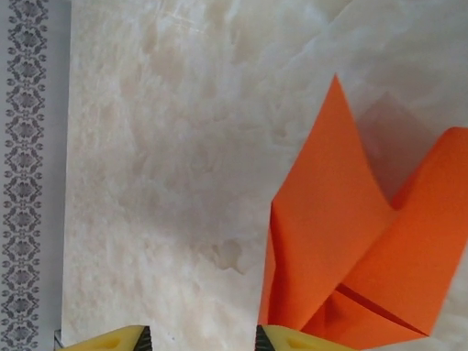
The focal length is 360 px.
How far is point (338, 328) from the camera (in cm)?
20.8
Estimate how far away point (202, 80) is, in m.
0.332
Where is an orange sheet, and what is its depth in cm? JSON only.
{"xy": [363, 285], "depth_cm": 20.1}
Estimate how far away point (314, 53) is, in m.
0.231
